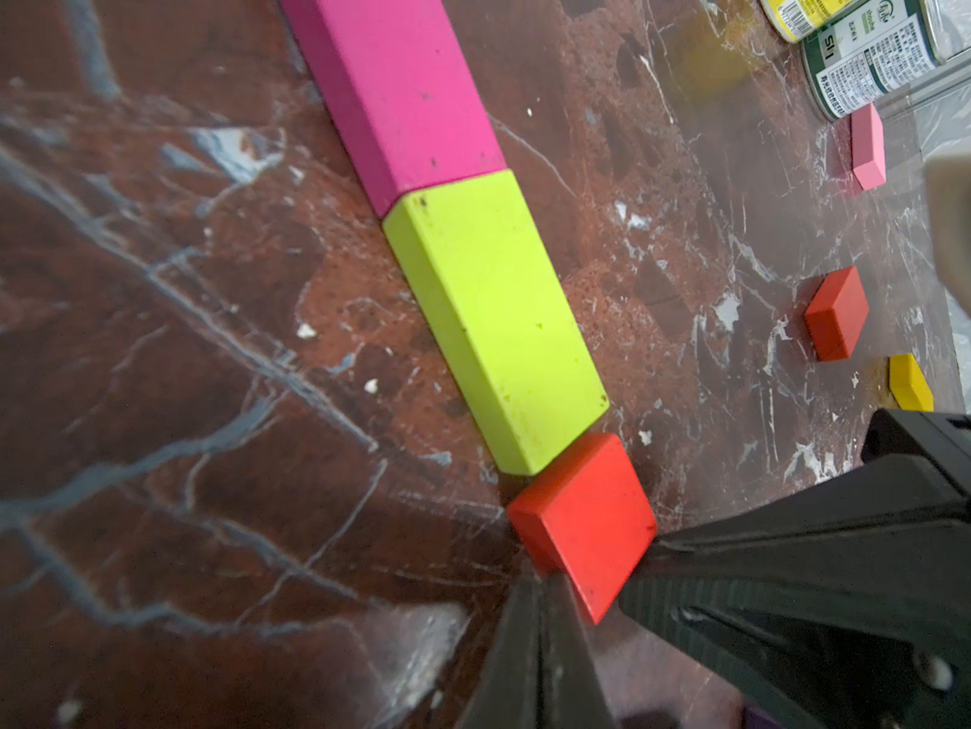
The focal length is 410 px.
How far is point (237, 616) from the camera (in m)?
0.067
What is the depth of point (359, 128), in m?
0.079
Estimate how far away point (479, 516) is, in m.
0.095
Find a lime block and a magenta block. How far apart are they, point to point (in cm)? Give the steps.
Lime block: at (496, 316), depth ≈ 8.7 cm
Magenta block: at (402, 88), depth ≈ 8.1 cm
Gap across the image ≈ 4.5 cm
Depth gap = 8.7 - 8.1 = 0.6 cm
Straight-line distance = √(gap across the image² + depth gap²) = √(4.5² + 0.6²) = 4.5 cm
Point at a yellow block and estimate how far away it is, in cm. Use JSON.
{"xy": [909, 381], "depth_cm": 30.5}
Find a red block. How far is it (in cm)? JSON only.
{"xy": [585, 523], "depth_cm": 9.5}
